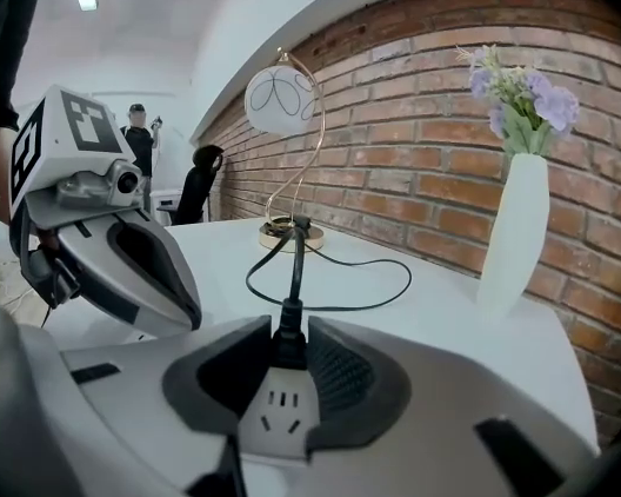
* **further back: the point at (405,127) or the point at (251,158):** the point at (251,158)
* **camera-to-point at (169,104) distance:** 143.5 cm
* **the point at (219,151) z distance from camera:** 93.5 cm
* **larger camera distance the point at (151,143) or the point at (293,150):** the point at (151,143)
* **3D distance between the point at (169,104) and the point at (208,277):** 280.7 cm
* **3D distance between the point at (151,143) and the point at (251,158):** 161.0 cm
